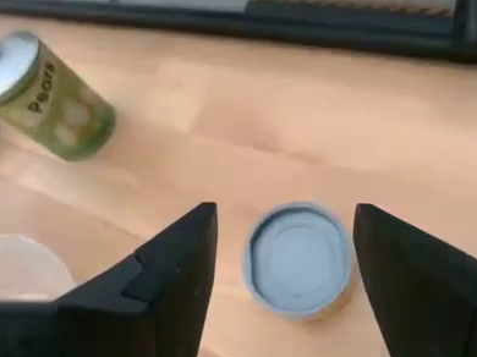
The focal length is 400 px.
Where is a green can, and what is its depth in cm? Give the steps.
Position in the image: (23, 84)
Opposite edges: (16, 126), (70, 68)
Apparent size = sqrt((70 - 16)**2 + (126 - 68)**2) = 79 px
Real size ~ 6.2 cm
Distance = focal length * real size / apparent size = 400 * 6.2 / 79 = 31.4 cm
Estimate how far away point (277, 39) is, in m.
0.352
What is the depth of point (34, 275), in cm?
29.0
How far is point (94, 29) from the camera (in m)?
0.449
